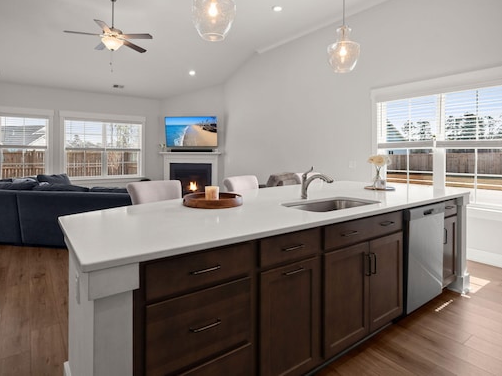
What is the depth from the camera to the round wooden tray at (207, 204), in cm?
186.2
